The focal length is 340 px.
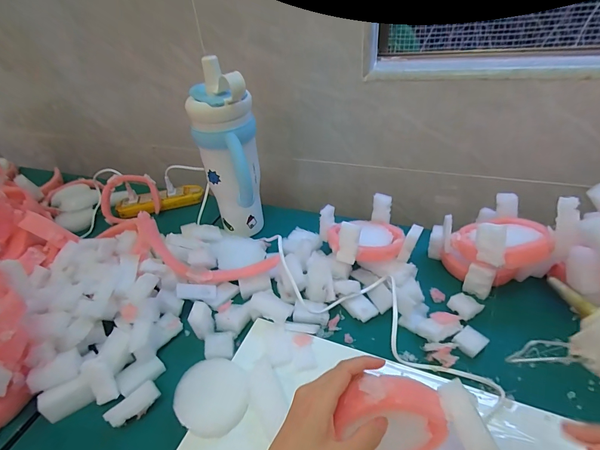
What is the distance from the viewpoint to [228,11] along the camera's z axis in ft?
2.139

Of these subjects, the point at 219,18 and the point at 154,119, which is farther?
the point at 154,119

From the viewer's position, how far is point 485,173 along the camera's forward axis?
661 millimetres

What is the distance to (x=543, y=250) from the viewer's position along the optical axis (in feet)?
1.483

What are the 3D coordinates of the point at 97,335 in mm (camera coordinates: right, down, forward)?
(-273, 149, 445)

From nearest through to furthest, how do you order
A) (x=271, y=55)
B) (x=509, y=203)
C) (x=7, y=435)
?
1. (x=7, y=435)
2. (x=509, y=203)
3. (x=271, y=55)

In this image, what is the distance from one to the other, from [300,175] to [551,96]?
0.478 meters

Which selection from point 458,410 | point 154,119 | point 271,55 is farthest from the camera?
point 154,119

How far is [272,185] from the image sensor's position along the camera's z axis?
2.809ft

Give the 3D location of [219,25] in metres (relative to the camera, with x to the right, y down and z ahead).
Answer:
(-0.161, -0.395, 0.672)

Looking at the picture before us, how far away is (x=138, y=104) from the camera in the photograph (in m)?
0.856

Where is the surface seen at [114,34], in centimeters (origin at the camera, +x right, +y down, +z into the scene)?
(-42.2, -43.3, 75.5)

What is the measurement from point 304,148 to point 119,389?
57.3 cm

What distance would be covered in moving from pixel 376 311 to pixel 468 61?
1.449 ft

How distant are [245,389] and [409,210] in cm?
53.5

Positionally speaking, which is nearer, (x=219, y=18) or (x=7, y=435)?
(x=7, y=435)

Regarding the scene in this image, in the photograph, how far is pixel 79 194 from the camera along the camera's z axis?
0.757m

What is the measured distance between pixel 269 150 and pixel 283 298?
1.348 ft

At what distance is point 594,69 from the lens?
0.517 m

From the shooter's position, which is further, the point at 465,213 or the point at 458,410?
the point at 465,213

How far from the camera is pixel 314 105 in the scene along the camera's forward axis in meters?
0.704

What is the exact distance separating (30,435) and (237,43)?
0.703 meters

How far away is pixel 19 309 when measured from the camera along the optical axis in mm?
358
